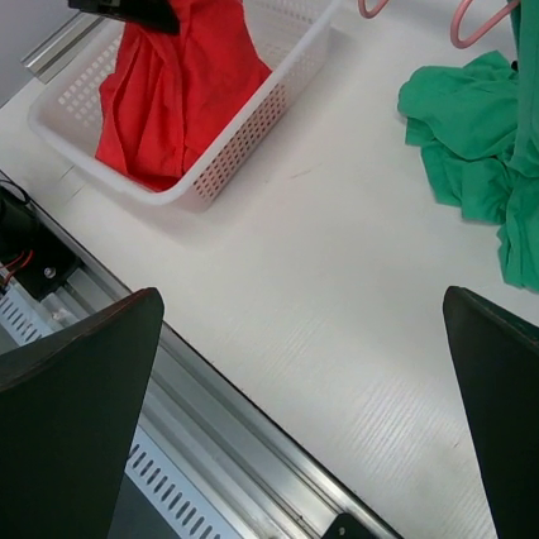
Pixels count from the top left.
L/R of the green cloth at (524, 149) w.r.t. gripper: Right
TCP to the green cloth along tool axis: 24 cm
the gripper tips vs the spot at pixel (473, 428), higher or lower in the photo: Higher
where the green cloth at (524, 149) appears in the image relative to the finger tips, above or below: Above
